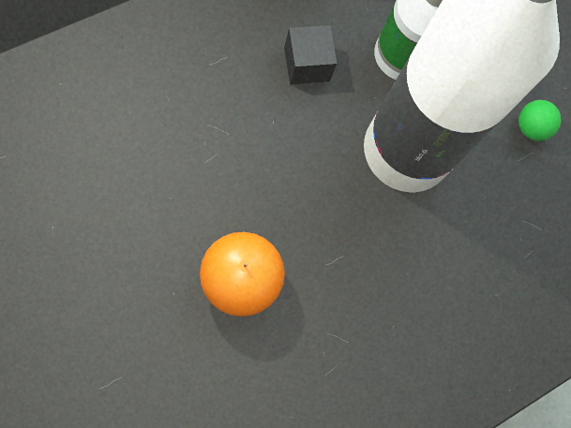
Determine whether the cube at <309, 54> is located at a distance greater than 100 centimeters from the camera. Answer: No
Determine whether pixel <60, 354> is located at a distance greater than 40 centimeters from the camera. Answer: Yes
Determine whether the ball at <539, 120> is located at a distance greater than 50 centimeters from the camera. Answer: Yes
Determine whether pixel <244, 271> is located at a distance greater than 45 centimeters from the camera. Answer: Yes
